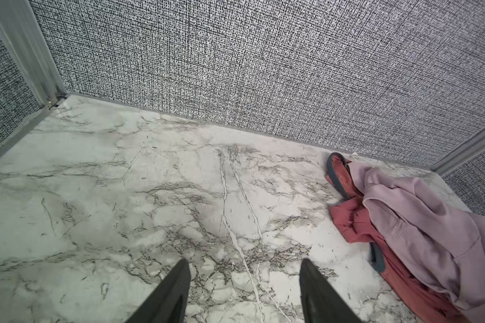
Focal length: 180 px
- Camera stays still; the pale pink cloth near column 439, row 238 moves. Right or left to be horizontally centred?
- Left
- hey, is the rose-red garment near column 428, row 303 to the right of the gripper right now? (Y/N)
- Y
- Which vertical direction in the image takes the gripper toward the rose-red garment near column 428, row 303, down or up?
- Down
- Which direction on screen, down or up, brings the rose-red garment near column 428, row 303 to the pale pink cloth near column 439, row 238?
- Up
